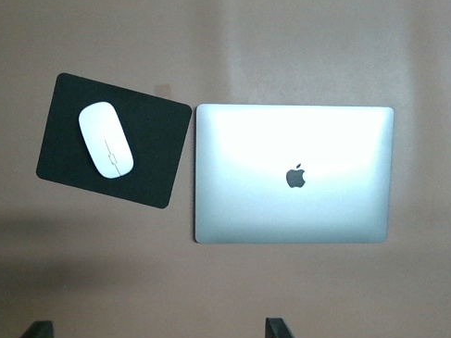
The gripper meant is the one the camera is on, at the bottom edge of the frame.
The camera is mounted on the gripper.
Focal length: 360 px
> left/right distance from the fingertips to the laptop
17.0 centimetres to the right
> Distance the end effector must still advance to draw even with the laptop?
39.0 centimetres
